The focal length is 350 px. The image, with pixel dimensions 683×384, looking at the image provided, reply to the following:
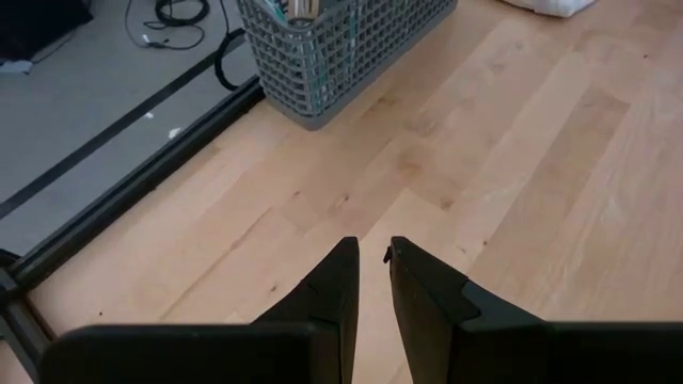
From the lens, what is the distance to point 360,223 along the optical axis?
335mm

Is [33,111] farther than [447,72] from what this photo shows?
Yes

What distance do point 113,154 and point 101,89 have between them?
41.8 centimetres

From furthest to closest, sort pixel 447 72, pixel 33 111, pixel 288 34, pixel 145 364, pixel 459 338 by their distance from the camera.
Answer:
pixel 33 111 > pixel 447 72 > pixel 288 34 > pixel 459 338 > pixel 145 364

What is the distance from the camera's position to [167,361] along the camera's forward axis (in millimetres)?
35

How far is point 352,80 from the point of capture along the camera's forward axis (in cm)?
38.7

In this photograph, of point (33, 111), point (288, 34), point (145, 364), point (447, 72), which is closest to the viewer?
point (145, 364)

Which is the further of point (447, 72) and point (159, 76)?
point (159, 76)

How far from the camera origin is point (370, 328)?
28.9 cm

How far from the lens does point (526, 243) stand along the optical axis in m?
0.318

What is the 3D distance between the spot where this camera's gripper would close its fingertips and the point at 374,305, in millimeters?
203

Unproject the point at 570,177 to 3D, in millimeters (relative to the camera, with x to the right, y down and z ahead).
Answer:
(231, -18, 350)

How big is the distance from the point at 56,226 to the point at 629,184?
65.19 inches

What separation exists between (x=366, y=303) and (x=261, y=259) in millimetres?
104

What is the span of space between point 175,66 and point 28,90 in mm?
699

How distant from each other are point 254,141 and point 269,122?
0.031 meters

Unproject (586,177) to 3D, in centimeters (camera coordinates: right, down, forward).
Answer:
(24.7, -1.8, 34.9)

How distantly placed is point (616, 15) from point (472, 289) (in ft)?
1.948

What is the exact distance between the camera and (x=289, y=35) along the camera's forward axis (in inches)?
11.69

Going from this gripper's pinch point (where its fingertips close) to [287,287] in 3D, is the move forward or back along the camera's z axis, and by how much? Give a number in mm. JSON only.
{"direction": "forward", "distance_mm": 199}

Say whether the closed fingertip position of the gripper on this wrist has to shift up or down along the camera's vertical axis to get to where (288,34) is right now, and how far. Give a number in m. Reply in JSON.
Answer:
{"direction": "up", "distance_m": 0.157}

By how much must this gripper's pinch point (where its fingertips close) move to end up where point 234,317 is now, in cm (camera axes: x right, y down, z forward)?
(-10.5, 8.6, 18.8)

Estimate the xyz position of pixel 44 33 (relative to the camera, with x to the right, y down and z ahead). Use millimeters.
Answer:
(-1519, -821, 1736)

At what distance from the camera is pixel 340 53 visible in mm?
343

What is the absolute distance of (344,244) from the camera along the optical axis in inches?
3.91

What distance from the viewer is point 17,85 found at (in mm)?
1643

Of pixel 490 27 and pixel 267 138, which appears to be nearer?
pixel 267 138
